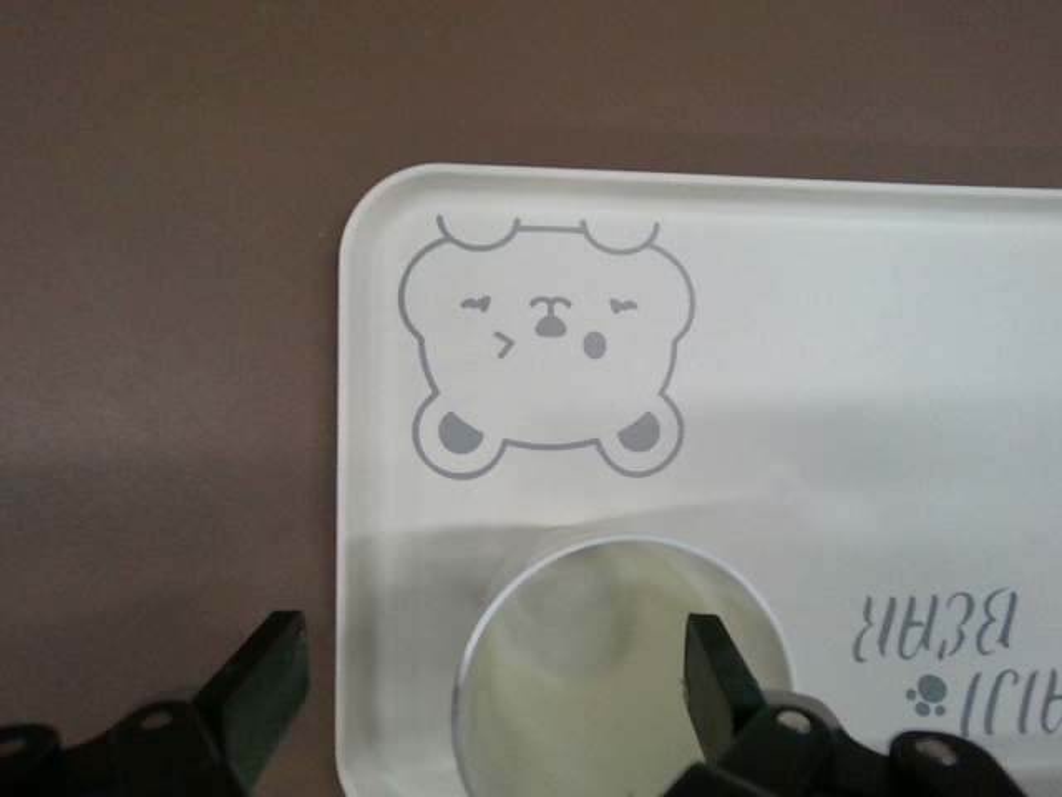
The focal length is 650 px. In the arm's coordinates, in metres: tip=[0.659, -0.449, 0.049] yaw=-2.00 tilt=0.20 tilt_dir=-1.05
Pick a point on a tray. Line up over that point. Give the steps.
Tray: at (643, 399)
Where the gripper would land: (489, 610)
Gap right in the image: about 0.056 m
Gap up in the image: about 0.067 m
Image right, in the arm's axes = (cos(yaw), sin(yaw)) = (cos(-2.00), sin(-2.00)) = (-0.416, -0.909)
Image up, in the arm's axes = (-sin(yaw), cos(yaw)) = (0.909, -0.416)
Move = gap right * image right + gap up * image up = 0.056 * (-0.416, -0.909) + 0.067 * (0.909, -0.416) = (0.038, -0.079) m
New position = tip + move = (0.659, -0.449) + (0.038, -0.079) = (0.697, -0.528) m
Length of the move = sqrt(0.038^2 + (-0.079)^2) = 0.088 m
Already lined up (within 0.02 m)? 0.088 >= 0.02, so no
